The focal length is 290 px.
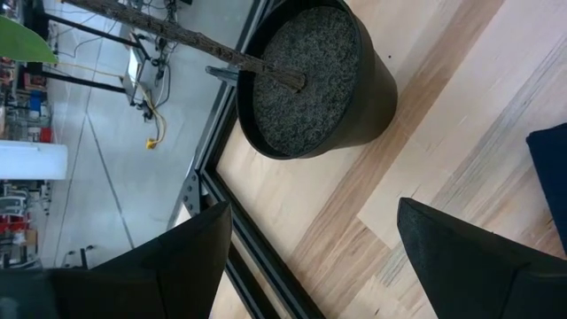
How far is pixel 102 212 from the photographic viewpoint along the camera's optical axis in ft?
12.846

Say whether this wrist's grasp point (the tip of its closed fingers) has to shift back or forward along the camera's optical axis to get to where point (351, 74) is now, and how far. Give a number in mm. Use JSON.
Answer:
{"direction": "forward", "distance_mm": 81}

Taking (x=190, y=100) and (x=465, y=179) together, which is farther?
(x=190, y=100)

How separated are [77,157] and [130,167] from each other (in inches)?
86.40

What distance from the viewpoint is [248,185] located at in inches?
15.30

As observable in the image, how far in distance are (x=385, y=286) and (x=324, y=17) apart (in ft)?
0.742

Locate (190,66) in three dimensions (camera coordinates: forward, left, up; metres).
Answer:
(2.451, 0.817, 0.819)

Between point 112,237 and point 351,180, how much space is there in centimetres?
412.6

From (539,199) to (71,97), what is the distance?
546.8cm

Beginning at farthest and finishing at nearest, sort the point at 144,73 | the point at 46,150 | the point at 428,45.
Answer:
the point at 46,150 → the point at 144,73 → the point at 428,45

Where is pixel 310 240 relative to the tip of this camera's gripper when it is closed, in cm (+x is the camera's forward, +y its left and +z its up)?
(20.2, -1.6, -6.5)

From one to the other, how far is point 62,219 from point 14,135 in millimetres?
1542

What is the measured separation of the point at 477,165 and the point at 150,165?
3.116m

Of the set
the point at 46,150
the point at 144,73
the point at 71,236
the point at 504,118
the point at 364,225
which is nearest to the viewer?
the point at 504,118

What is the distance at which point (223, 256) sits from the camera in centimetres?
9.6

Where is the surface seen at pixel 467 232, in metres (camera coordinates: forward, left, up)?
(0.075, -0.048, -0.018)

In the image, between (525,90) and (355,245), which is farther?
(355,245)

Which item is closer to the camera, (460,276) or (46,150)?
(460,276)

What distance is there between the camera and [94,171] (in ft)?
13.479

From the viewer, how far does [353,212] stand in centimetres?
27.7

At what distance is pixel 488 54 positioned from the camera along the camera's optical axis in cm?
20.6

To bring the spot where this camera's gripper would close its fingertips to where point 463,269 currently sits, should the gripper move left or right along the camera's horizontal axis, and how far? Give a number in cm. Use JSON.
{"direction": "right", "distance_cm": 3.4}

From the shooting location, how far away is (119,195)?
350.9 centimetres

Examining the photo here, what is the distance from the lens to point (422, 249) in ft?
0.291

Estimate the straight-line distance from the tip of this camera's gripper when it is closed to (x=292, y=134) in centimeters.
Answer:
12.1

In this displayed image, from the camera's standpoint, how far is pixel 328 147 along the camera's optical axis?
199 millimetres

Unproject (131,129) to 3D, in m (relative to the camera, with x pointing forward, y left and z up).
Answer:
(3.295, 1.785, 0.378)
